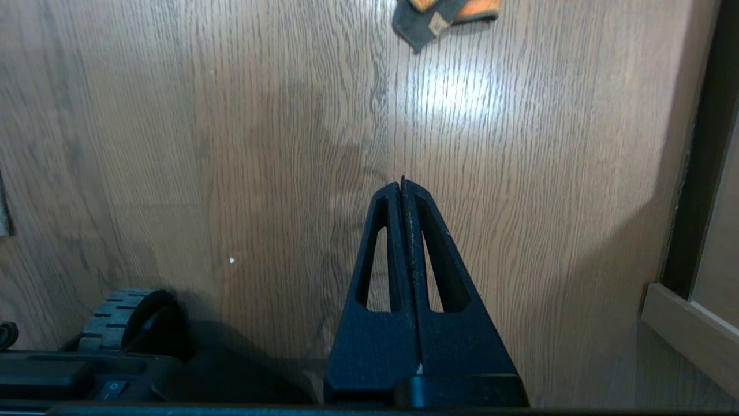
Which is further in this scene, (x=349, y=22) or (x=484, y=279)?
(x=484, y=279)

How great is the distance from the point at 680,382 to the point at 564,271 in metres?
0.296

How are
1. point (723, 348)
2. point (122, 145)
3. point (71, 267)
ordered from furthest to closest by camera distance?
point (71, 267), point (122, 145), point (723, 348)

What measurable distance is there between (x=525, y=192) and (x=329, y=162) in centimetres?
26.3

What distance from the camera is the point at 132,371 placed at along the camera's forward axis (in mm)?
366

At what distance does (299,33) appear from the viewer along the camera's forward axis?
44.9cm

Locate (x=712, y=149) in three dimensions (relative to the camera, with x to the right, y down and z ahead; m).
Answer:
(0.416, -0.068, 0.434)

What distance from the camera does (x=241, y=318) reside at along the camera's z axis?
0.550 metres

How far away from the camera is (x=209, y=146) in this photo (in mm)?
487

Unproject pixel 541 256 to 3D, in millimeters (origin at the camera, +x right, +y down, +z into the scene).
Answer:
(243, 69, 512)

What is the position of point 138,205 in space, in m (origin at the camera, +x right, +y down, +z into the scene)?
(-0.319, -0.001, 0.512)

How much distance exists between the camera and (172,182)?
502mm

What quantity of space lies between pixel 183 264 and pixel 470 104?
1.484 feet

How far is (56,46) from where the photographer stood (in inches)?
18.17

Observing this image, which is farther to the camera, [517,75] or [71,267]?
[71,267]

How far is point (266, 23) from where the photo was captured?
0.447 metres

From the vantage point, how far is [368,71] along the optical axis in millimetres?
457

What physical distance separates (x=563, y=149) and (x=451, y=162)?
14.6cm

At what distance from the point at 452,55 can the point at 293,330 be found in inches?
17.31

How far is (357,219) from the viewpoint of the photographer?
50.4 centimetres

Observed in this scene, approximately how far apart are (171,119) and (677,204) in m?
0.684

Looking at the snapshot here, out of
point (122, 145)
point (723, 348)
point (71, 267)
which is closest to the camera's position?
point (723, 348)
